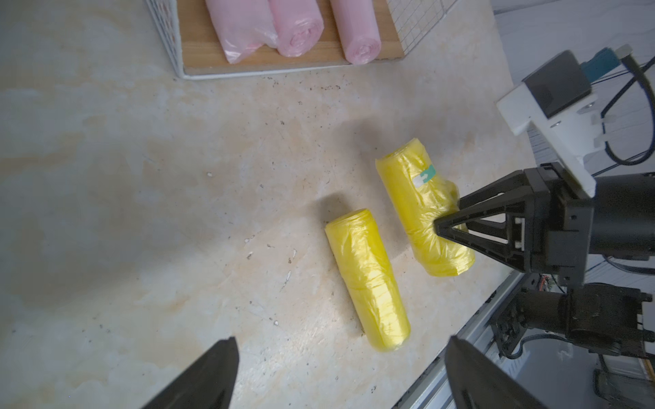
What's the remaining forward stroke to the labelled yellow roll located at (418, 205)?
Answer: 14.3 centimeters
How far sideways must you move the gripper to be aligned with the labelled yellow roll located at (418, 205)?
Answer: 8.1 centimeters to the right
